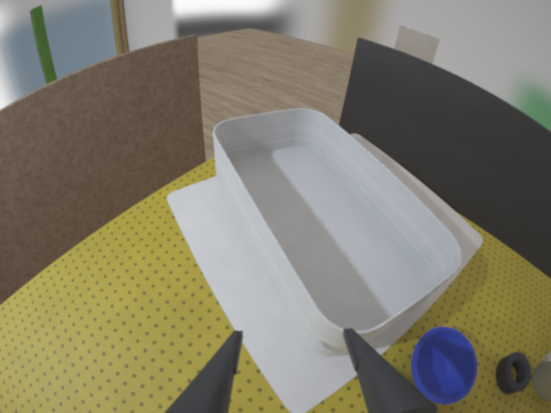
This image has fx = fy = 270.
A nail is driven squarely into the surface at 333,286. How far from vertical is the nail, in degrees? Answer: 0
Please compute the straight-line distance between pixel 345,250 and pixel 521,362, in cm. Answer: 28.8
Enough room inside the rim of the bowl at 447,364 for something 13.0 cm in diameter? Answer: no
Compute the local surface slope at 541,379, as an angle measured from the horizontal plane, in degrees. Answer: 90
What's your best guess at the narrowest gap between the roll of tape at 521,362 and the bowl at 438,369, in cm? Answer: 5.8
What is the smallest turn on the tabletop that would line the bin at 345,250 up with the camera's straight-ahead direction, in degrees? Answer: 31
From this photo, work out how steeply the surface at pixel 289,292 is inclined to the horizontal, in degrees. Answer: 90
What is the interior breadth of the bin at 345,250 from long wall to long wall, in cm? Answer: 18.0
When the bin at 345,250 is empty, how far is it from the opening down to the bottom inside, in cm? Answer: 7.6
